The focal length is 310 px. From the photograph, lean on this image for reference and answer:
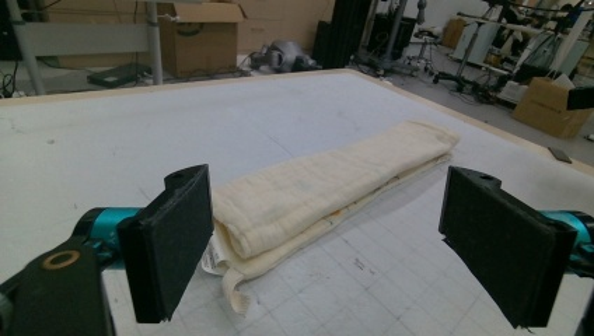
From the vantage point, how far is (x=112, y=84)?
6.362ft

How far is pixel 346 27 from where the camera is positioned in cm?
144.9

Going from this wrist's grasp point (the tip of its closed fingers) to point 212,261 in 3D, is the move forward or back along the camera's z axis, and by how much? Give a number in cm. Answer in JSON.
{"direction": "forward", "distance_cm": 7.1}

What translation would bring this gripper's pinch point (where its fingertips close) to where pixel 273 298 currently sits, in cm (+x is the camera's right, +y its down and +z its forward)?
(-2.3, 6.9, 6.3)

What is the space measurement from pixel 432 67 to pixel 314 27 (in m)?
1.43

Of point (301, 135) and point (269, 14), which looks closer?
point (301, 135)

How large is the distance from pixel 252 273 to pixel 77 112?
0.922 ft

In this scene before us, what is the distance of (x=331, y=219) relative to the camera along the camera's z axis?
234 millimetres

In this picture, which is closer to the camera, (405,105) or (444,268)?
(444,268)

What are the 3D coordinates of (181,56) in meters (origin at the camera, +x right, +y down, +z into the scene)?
(-0.846, -0.815, 2.211)

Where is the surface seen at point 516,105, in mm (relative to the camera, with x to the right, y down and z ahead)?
(2099, -600, 2892)

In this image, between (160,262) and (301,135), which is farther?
(301,135)

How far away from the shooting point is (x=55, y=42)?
145.4 cm

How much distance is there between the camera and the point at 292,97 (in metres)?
0.46

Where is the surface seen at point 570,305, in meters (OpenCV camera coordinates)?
(0.186, 0.094, 0.206)

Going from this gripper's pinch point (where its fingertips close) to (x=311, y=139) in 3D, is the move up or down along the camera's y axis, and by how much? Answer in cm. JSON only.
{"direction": "up", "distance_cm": 4.1}

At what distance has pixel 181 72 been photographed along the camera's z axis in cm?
227.2

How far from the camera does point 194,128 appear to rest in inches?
13.13

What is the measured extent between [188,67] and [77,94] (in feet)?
6.88

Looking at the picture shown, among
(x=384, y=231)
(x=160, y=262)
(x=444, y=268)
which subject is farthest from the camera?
(x=384, y=231)

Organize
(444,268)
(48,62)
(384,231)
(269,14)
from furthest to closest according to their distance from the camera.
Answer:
(269,14), (48,62), (384,231), (444,268)

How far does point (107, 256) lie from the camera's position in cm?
6.9

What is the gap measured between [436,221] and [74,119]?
36.5 centimetres

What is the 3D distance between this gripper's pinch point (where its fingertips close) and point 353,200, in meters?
0.14

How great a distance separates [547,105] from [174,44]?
2.97 metres

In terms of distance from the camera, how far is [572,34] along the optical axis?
107.99 inches

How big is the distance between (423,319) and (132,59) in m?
2.47
